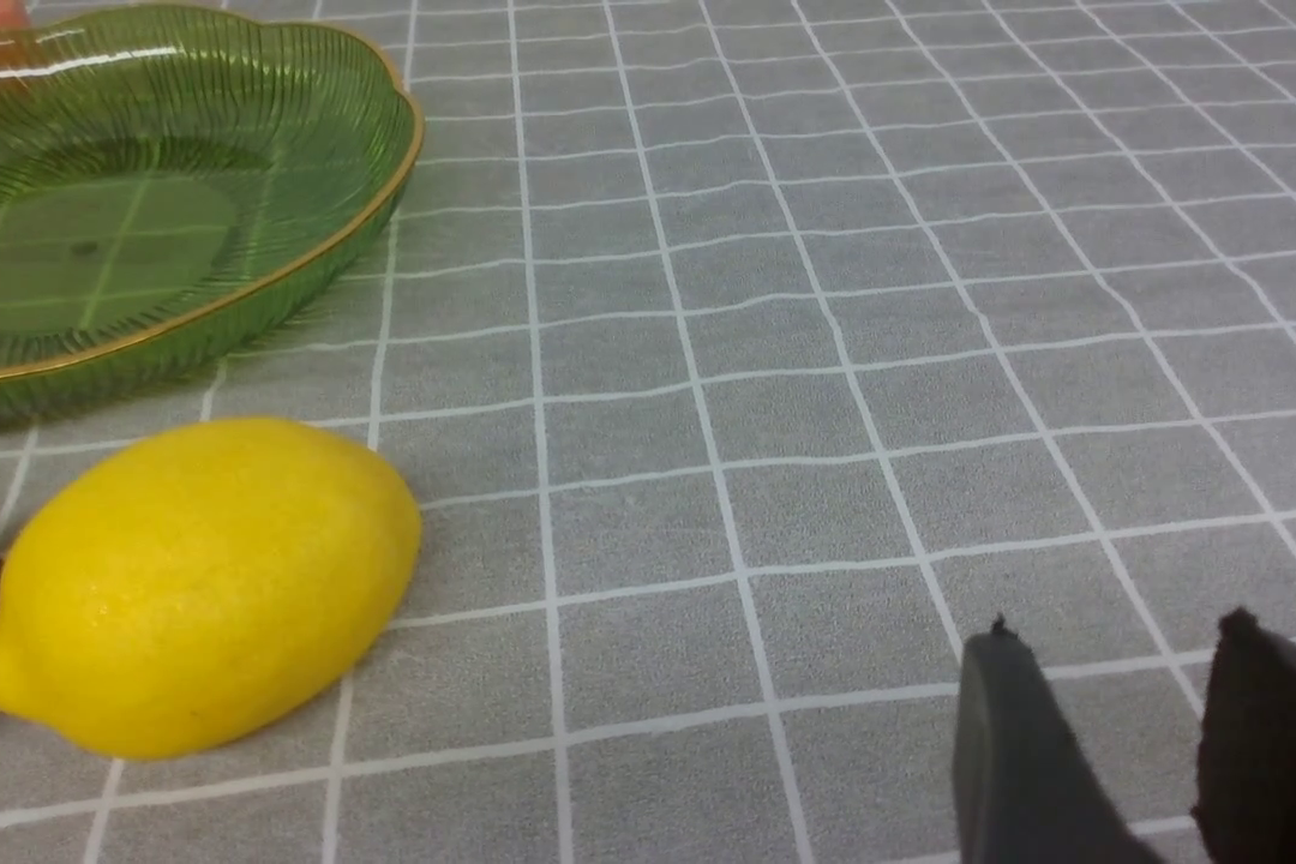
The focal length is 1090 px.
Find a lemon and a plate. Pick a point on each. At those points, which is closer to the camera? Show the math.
Lemon: pixel (207, 574), depth: about 21.2 cm
Plate: pixel (163, 148), depth: about 43.9 cm
Depths: 21.2 < 43.9
Closer to the camera: lemon
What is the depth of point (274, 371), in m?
0.337
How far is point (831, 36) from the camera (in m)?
0.527
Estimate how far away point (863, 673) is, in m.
0.254
